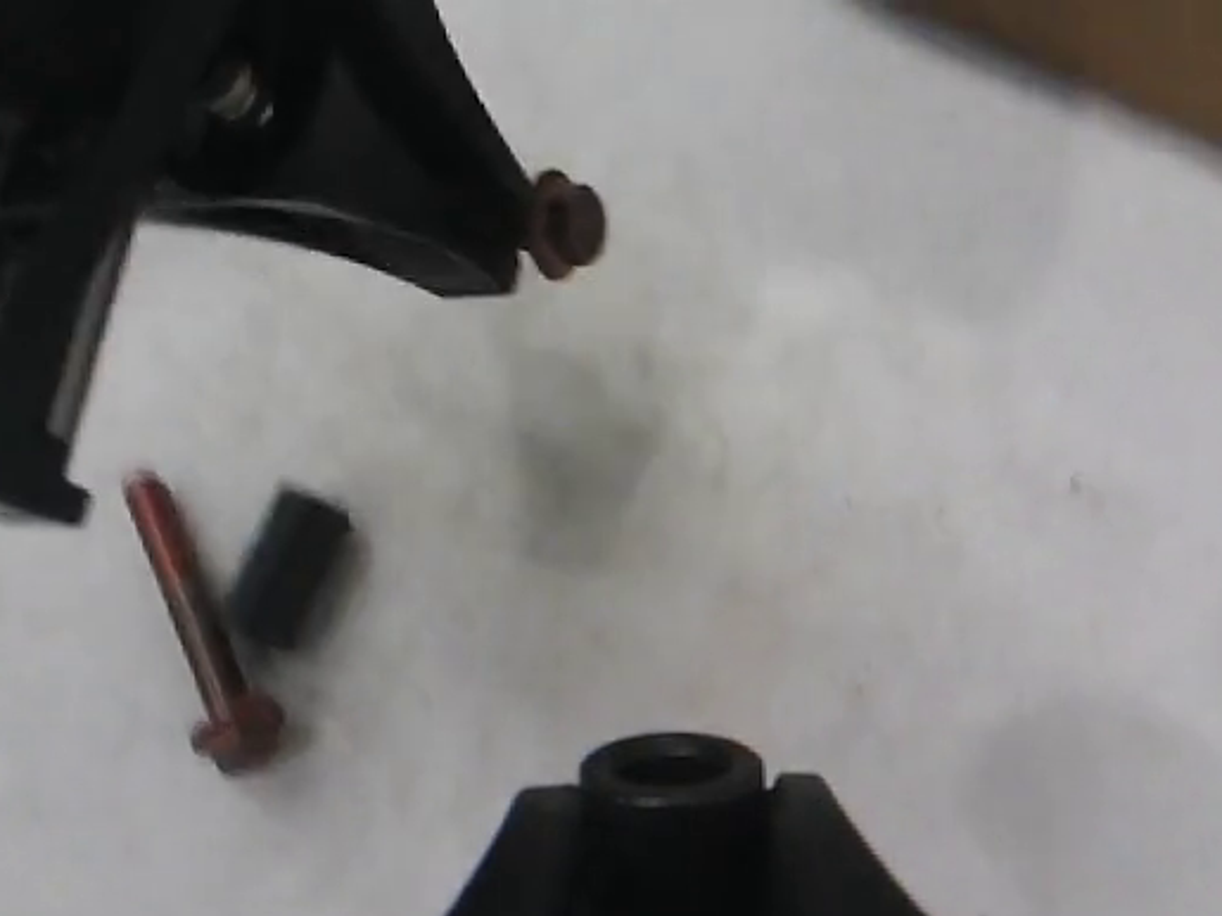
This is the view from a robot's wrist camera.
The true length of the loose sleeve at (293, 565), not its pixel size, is 3.4 cm.
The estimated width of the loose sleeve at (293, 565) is 1.8 cm.
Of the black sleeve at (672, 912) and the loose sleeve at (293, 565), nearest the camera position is the black sleeve.
